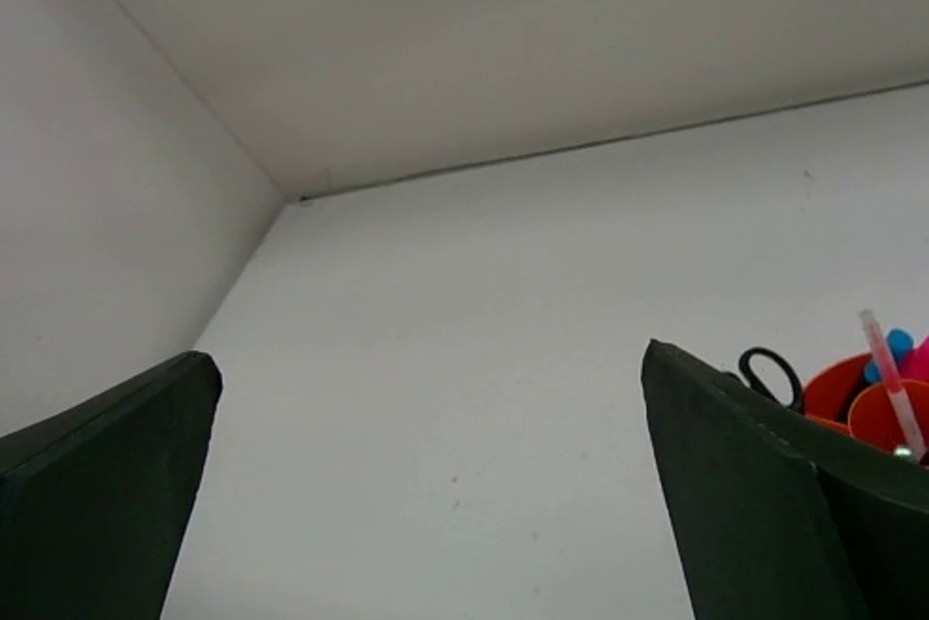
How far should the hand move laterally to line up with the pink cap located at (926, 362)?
Right 11.8 inches
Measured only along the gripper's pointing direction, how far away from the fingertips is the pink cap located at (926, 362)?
Approximately 6.5 inches
